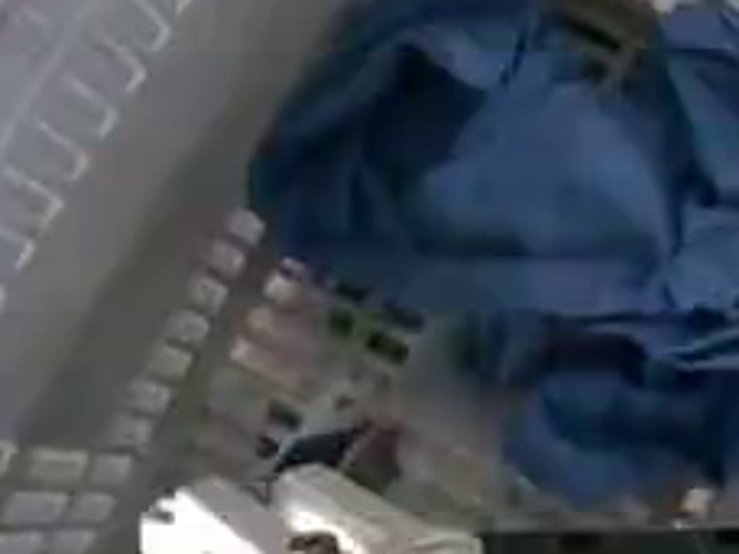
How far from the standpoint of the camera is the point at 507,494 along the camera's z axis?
1.408 feet

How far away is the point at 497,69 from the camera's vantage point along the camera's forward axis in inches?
15.42

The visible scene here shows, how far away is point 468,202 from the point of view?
0.393m

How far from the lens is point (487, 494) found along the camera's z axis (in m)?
0.431

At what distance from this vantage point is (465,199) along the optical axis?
393mm

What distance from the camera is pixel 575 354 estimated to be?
40.5 centimetres

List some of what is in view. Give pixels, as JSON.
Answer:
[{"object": "slotted grey plastic basket", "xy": [40, 192]}]

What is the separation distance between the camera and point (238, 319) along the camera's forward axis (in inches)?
17.89

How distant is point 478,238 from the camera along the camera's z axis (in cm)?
39.4
